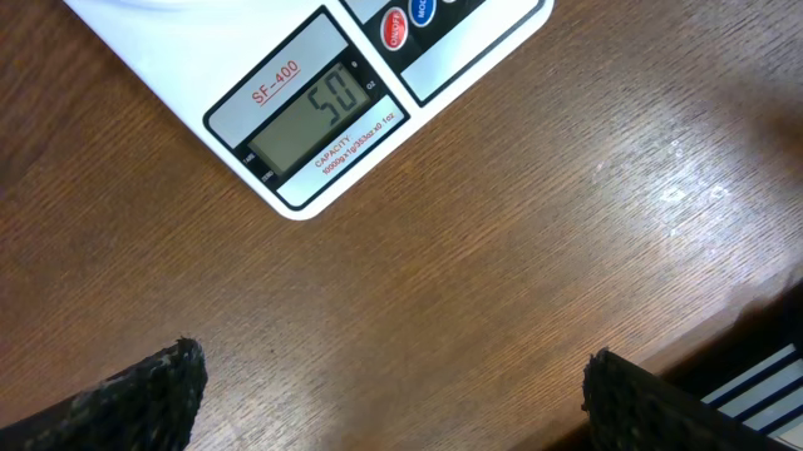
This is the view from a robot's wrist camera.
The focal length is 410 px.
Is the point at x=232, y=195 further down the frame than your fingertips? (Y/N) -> N.
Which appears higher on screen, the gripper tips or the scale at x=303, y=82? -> The scale at x=303, y=82 is higher in the photo.
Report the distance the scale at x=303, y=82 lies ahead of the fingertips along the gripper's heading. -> It's 10.4 cm.
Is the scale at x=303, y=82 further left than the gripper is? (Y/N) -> Y
